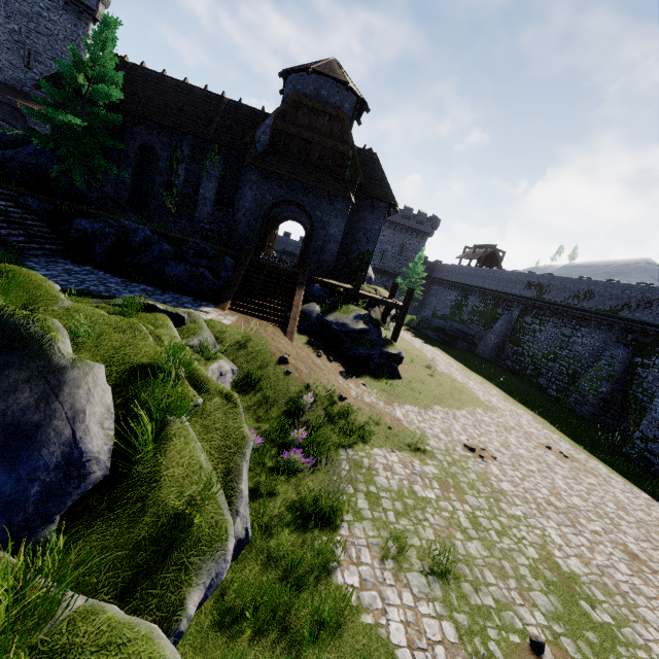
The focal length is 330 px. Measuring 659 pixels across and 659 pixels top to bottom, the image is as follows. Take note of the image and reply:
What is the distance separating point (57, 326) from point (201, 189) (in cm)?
1920

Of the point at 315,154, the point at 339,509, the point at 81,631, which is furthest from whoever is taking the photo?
the point at 315,154

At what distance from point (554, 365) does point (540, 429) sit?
15.6 m

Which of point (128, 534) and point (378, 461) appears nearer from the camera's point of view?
point (128, 534)

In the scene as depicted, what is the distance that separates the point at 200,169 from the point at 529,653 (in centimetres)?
2474

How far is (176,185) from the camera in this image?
68.2ft

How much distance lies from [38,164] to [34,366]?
62.1 ft

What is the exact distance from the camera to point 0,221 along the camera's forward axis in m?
12.7

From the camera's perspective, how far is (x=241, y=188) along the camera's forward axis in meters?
18.6

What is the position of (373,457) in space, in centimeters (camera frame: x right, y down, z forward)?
(131, 384, 987)

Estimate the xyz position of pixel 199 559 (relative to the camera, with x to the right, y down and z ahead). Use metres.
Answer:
(-1.71, 3.02, 4.33)

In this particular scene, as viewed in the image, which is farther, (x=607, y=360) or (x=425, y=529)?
(x=607, y=360)

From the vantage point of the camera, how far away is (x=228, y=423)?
21.2ft

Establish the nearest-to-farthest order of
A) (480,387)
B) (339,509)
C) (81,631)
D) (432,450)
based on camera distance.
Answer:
1. (81,631)
2. (339,509)
3. (432,450)
4. (480,387)

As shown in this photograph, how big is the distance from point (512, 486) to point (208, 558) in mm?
10164

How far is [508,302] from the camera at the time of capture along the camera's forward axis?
1497 inches

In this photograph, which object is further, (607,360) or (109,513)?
(607,360)

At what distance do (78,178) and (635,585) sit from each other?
26.3 m

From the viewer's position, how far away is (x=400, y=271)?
56406 mm

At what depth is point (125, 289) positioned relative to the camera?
12141 mm

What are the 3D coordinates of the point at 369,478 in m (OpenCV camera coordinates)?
(1.07, 4.02, 8.91)

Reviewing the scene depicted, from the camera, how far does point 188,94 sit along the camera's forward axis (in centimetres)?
2078

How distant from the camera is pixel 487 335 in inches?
1495
